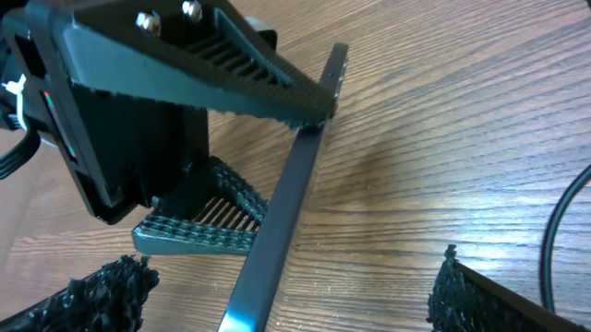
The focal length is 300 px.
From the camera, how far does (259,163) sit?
1.078ft

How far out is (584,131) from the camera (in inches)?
7.33

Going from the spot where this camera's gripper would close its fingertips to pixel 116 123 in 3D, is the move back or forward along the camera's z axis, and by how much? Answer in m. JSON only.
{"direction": "forward", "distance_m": 0.021}

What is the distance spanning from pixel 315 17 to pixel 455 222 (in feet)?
0.925

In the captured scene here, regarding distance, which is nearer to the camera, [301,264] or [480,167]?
[480,167]

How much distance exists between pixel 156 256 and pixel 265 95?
348 mm

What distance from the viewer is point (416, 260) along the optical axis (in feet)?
0.697

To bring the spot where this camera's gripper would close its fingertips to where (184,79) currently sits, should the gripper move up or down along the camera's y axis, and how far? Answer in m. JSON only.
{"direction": "up", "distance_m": 0.060}

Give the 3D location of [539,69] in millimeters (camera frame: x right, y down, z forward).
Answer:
(176, -68, 211)

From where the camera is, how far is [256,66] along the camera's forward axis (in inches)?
4.25

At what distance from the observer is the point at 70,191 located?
583mm

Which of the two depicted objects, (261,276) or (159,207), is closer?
(261,276)

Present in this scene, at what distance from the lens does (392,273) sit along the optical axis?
0.716 feet

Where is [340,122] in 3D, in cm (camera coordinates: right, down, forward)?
(4.6, -4.1, 29.0)

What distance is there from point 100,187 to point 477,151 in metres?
0.235

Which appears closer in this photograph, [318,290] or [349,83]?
[318,290]

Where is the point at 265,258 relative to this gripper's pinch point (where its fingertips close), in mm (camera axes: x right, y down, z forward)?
(-6, -13, -26)

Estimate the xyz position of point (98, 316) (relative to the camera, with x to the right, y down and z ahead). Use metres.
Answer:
(-0.048, 0.037, 0.073)

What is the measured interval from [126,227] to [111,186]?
35.0 centimetres

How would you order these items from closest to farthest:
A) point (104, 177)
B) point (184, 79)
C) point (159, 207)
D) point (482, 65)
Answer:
point (184, 79) < point (104, 177) < point (159, 207) < point (482, 65)

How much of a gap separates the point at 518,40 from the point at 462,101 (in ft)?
0.199

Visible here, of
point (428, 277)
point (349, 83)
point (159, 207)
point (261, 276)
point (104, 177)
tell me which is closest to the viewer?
point (261, 276)

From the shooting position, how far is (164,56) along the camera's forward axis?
8.5 cm

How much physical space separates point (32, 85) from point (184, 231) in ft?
0.275

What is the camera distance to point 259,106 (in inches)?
3.61

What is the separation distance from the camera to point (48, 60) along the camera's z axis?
0.301 feet

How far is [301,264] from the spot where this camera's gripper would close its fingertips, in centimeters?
17.3
